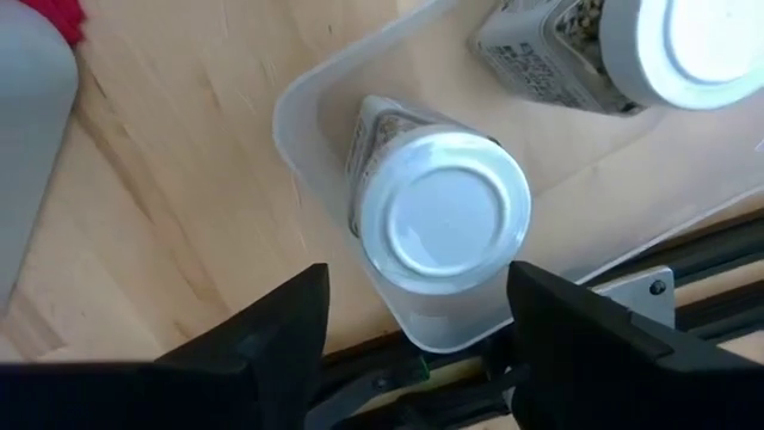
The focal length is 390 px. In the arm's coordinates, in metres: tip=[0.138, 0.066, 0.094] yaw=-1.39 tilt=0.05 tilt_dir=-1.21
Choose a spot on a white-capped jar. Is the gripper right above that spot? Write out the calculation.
White-capped jar: at (442, 217)
Going straight down, the gripper lands at: (418, 279)
Offset right in the image ≈ 0.004 m
Offset up in the image ≈ 0.021 m
Image right, in the arm's axes = (cos(yaw), sin(yaw)) = (cos(-1.39), sin(-1.39)) = (0.180, -0.984)
Image up, in the arm's axes = (-sin(yaw), cos(yaw)) = (0.984, 0.180)
Move = offset right × image right + offset up × image up = 0.004 × (0.180, -0.984) + 0.021 × (0.984, 0.180) = (0.021, 0.000) m
New position = tip + move = (0.138, 0.066) + (0.021, 0.000) = (0.159, 0.066) m
Length of the move = √(0.021² + 0.000²) = 0.021 m
Lined up (within 0.02 m)? 0.021 ≥ 0.02, so no
